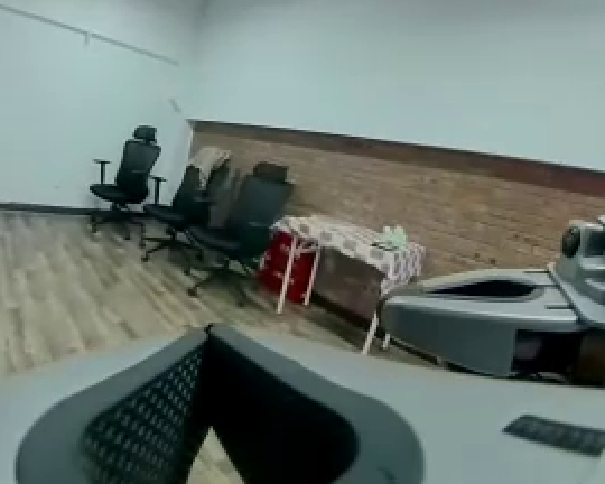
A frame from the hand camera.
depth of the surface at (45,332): 4.7 feet
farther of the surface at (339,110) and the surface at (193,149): the surface at (193,149)
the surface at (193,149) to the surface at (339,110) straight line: 6.7 feet
